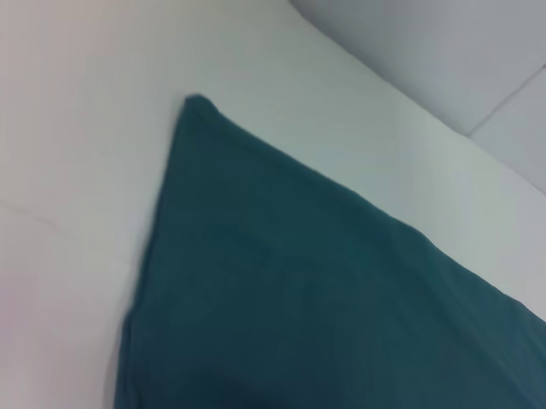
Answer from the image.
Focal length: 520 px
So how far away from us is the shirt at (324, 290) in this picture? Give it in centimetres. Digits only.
38.5
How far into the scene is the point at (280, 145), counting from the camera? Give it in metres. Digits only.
0.485
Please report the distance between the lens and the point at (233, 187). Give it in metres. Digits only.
0.396
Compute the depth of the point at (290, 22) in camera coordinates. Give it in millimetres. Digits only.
711
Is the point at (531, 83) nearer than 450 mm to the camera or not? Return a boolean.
False
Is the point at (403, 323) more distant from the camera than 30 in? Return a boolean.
False
